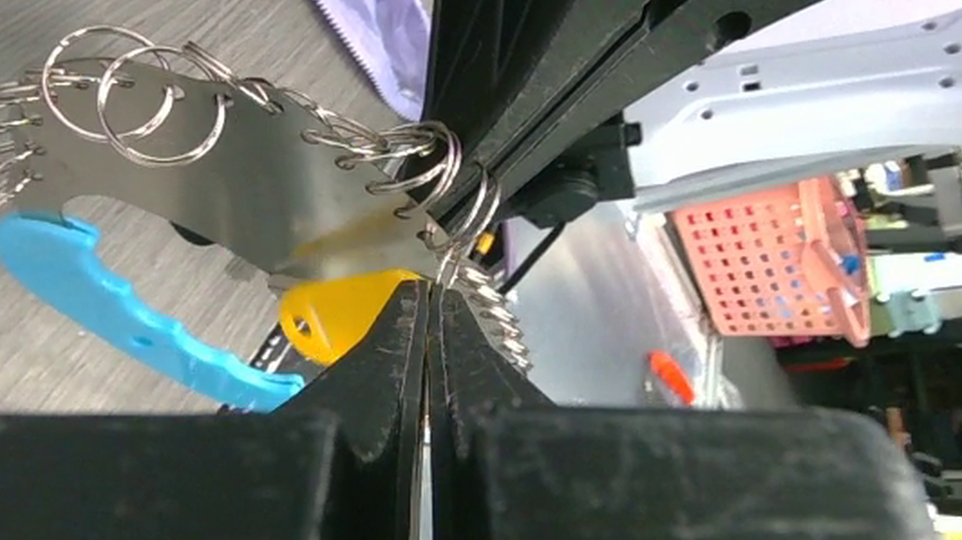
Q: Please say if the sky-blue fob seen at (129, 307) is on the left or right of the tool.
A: Left.
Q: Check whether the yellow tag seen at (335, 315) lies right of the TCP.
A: No.
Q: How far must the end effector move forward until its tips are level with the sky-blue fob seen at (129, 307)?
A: 2 cm.
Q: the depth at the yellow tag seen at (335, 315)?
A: 17 cm.
